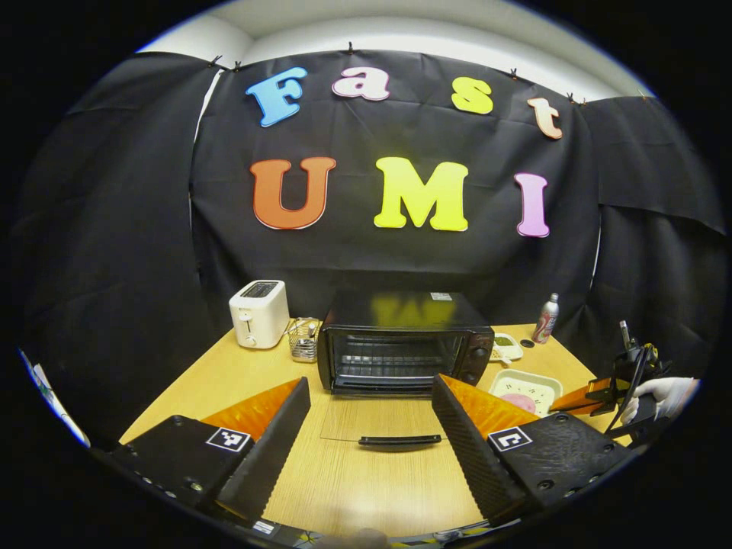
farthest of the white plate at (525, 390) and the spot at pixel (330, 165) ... The spot at pixel (330, 165).
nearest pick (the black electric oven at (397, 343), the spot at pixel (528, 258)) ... The black electric oven at (397, 343).
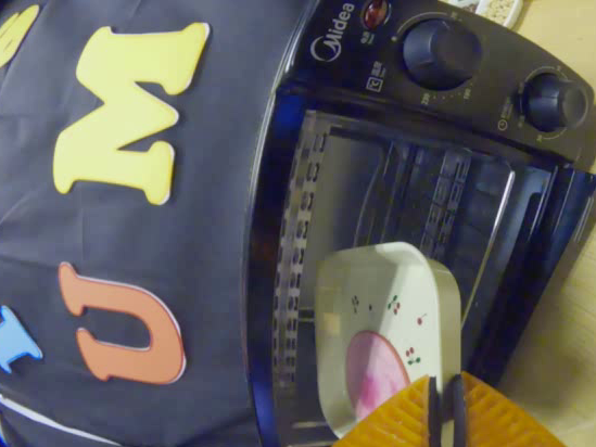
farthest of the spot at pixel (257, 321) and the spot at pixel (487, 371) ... The spot at pixel (487, 371).
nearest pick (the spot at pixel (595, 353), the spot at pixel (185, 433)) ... The spot at pixel (595, 353).
